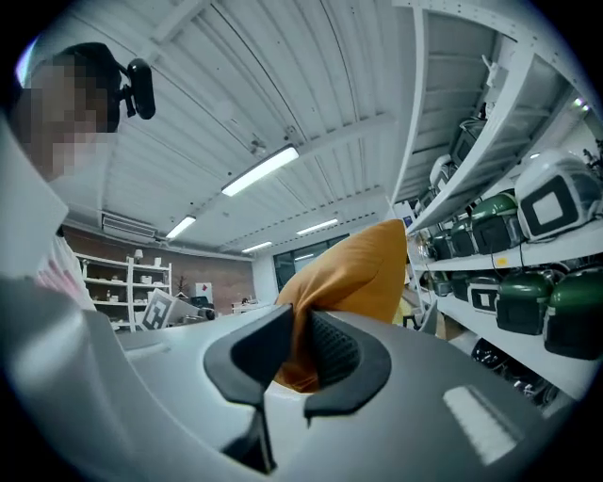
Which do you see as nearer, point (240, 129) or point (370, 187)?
point (240, 129)

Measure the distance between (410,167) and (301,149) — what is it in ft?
4.54

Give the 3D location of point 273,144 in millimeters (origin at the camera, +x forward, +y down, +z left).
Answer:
(1723, -1232, 390)

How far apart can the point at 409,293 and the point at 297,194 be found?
3852 millimetres

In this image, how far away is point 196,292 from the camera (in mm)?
3343

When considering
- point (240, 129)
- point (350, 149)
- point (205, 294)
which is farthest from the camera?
point (205, 294)

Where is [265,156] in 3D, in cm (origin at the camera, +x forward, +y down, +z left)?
(188.6, -114.3, 54.2)

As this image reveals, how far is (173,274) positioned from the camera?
3311 mm

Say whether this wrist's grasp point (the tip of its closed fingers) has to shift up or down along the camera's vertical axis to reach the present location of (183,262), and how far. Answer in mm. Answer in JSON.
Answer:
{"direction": "down", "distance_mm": 806}

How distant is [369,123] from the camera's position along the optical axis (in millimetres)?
1469

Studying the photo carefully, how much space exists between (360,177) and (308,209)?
4.957 feet

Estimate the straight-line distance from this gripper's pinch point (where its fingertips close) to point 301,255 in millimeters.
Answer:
4617

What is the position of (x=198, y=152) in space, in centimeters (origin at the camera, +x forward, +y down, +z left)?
(148.7, -111.0, 138.7)

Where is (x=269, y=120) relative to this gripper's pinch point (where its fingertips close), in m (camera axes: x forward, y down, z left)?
(1.272, -1.402, 0.374)

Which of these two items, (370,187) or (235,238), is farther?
(235,238)

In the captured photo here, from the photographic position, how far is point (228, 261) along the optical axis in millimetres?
5193

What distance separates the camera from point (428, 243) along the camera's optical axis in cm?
117.3

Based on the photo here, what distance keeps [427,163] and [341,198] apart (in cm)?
249.9

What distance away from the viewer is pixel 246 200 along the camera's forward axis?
110.30 inches

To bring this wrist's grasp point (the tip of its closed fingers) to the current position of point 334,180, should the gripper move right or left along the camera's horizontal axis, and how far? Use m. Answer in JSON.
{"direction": "right", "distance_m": 0.639}

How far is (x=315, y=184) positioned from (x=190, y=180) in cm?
226.2

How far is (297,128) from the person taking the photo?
1.55 metres

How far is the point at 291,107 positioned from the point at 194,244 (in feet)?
15.78

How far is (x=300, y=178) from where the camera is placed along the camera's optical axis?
8.273 feet

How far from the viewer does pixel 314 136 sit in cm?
172.3

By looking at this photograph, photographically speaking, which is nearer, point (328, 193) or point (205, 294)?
point (328, 193)

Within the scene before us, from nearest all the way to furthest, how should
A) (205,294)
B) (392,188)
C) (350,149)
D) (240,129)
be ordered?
(240,129) < (350,149) < (392,188) < (205,294)
